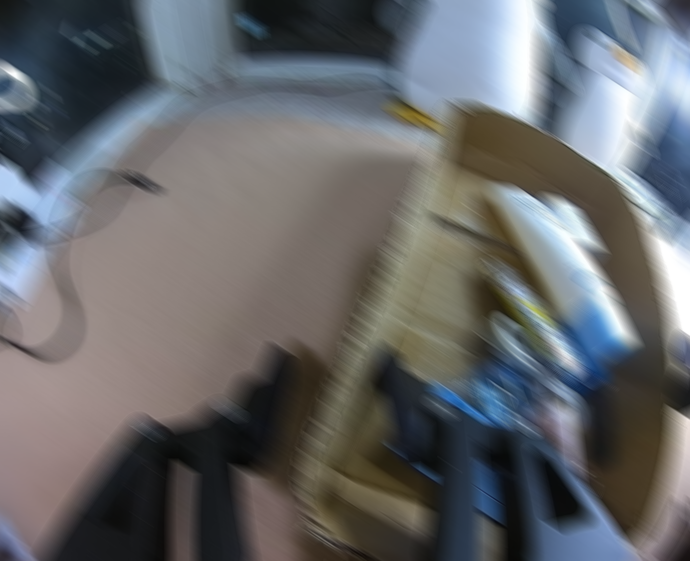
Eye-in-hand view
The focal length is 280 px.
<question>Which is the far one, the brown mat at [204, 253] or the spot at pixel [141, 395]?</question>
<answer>brown mat at [204, 253]</answer>
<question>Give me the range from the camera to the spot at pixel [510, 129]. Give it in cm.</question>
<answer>17.5</answer>
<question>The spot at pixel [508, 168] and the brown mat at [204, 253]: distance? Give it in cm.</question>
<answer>24.8</answer>
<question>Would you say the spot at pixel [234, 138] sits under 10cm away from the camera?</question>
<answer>no</answer>
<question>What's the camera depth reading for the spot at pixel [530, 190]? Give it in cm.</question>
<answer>20.1</answer>
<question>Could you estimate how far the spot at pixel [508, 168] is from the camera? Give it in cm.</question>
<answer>20.0</answer>
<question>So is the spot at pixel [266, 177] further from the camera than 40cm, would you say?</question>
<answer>no</answer>
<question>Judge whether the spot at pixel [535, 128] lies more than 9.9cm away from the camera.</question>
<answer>yes</answer>
